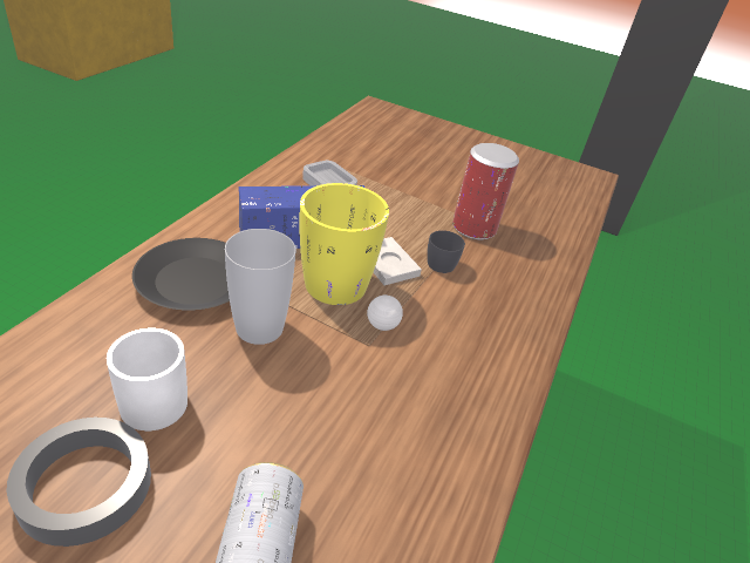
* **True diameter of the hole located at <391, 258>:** 27 millimeters
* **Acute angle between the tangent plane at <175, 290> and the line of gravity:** 90°
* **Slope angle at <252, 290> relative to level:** 88°
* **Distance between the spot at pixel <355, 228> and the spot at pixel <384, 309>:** 124 millimeters
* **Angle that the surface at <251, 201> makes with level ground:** 0°
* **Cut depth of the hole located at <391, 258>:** 5 millimeters
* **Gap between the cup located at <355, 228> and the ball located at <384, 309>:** 25 millimeters
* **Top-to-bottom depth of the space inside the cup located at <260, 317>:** 104 millimeters
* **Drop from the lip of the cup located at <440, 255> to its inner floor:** 32 millimeters
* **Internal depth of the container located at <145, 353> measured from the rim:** 66 millimeters
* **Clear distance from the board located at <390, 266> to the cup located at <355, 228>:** 16 millimeters
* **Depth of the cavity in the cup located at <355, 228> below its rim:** 108 millimeters
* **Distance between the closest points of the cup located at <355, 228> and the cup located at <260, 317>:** 33 millimeters
